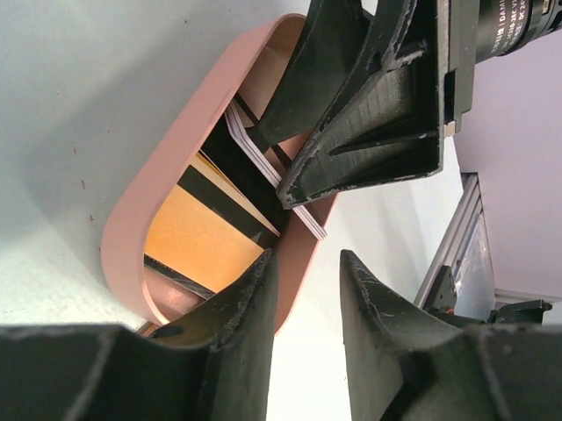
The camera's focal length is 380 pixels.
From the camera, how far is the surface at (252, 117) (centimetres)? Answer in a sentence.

The surface at (252, 117) sits about 23 cm away.

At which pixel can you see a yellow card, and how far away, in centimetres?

(193, 238), 19 cm

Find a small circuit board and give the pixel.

There isn't a small circuit board in this view.

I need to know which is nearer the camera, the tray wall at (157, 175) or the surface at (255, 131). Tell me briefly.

the tray wall at (157, 175)

